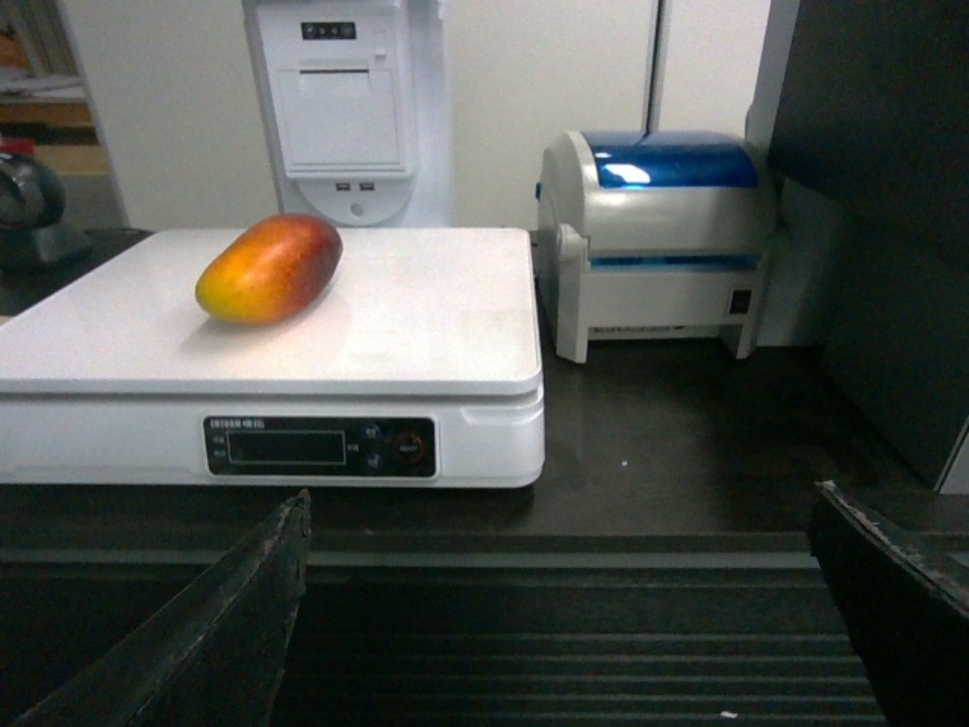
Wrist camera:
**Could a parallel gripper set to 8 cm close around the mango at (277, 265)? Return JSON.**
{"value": true}

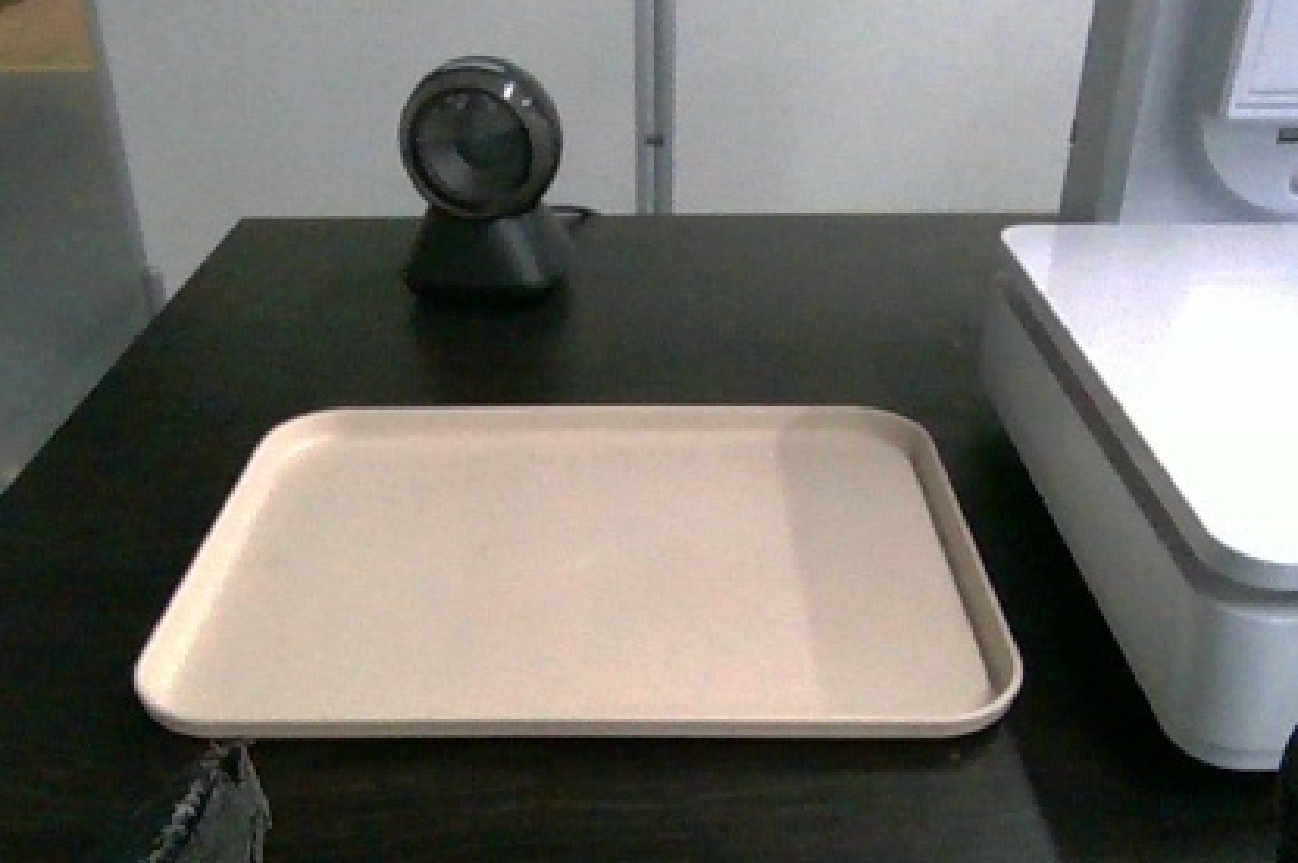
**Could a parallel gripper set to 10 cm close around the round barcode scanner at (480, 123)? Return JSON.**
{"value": true}

